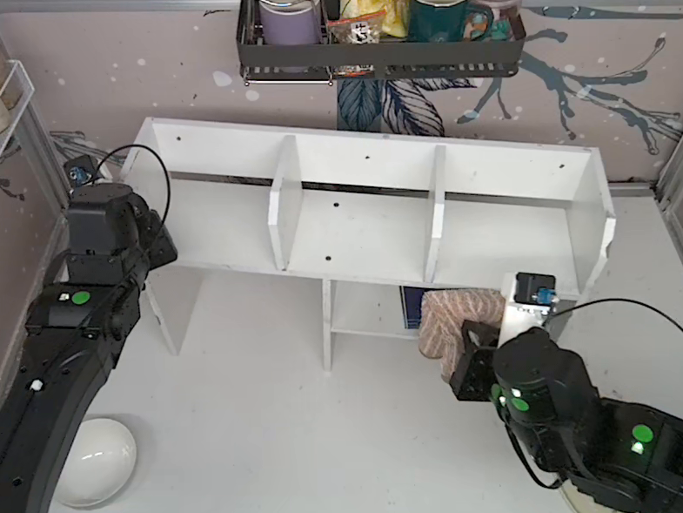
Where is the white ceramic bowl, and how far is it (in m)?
(103, 462), 0.878 m
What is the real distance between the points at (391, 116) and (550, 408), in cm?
75.8
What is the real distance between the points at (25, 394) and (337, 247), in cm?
43.8
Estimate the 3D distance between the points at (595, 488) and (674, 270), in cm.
74.2
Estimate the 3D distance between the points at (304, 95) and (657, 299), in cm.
70.8
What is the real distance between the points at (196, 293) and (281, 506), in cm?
39.6
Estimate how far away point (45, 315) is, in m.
0.548
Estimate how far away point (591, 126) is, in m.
1.205
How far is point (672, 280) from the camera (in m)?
1.116
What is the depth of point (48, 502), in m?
0.459
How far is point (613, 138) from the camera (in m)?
1.229
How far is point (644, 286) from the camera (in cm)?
109.9
